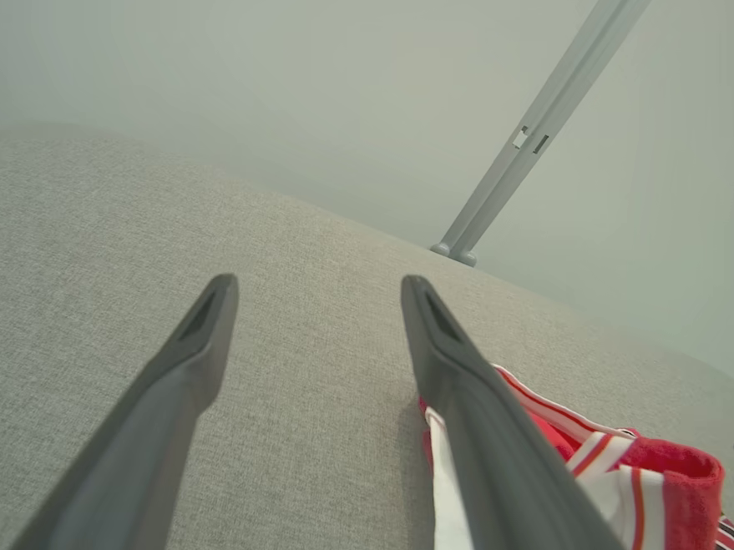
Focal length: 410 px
Of the spot at column 397, row 187 and the spot at column 719, row 294, the camera is farther from the spot at column 719, row 294.
The distance from the spot at column 719, row 294 to the spot at column 503, row 316 is 731 millimeters.
Between the spot at column 18, row 499 and the spot at column 583, row 374, the one more in the foreground is the spot at column 18, row 499.
Seen from the camera, the spot at column 357, row 462 lies at a depth of 236 millimeters.
From the lens, the spot at column 503, row 316 is about 434 millimeters away.
